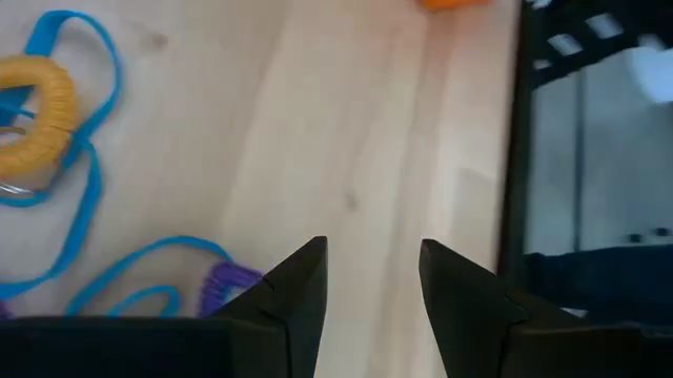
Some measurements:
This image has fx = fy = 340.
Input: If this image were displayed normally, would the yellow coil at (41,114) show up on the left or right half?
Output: left
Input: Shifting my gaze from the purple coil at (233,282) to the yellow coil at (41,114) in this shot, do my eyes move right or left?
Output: left
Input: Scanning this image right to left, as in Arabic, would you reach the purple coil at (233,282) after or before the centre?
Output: after
